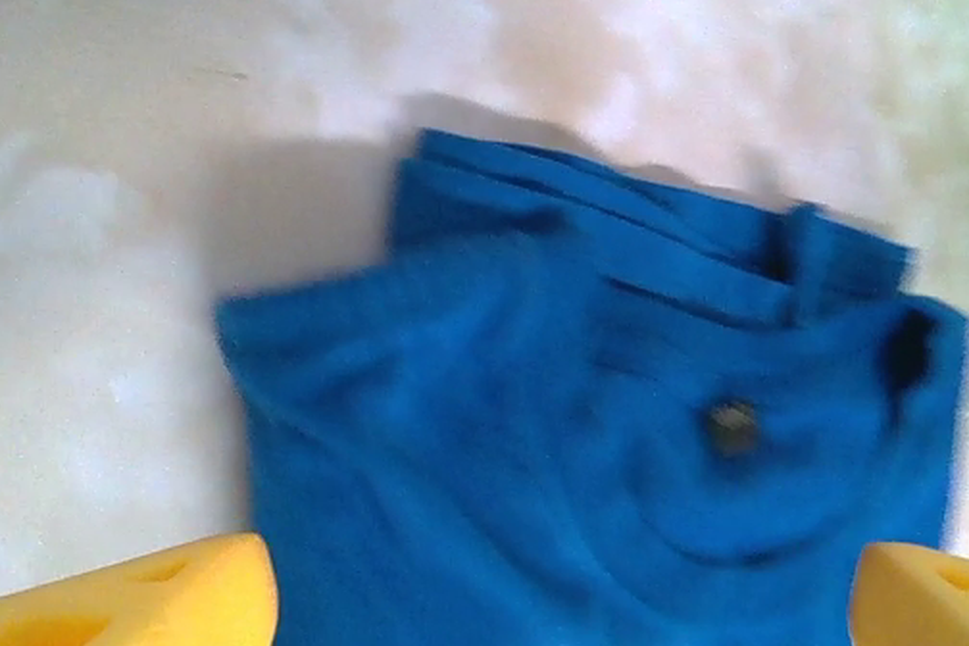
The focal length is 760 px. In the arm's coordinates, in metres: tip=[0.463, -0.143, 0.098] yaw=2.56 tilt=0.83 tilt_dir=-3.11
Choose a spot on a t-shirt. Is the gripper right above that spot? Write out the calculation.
T-shirt: pixel (589, 470)
Where the gripper would land: (349, 487)
Gap right in the picture ≈ 0.057 m
Gap up in the picture ≈ -0.005 m, ignoring height (the point only appears above the landing spot because of the viewpoint)
Picture right, in the arm's axes = (cos(yaw), sin(yaw)) = (cos(2.56), sin(2.56)) = (-0.836, 0.549)
Picture up, in the arm's axes = (-sin(yaw), cos(yaw)) = (-0.549, -0.836)
Move = gap right · picture right + gap up · picture up = 0.057 · (-0.836, 0.549) + (-0.005) · (-0.549, -0.836) = (-0.045, 0.035) m
Goal = tip + move = (0.463, -0.143) + (-0.045, 0.035) = (0.418, -0.108) m
Distance to move = √((-0.045)² + 0.035²) = 0.057 m
Lined up (within 0.02 m)? 0.057 ≥ 0.02, so no
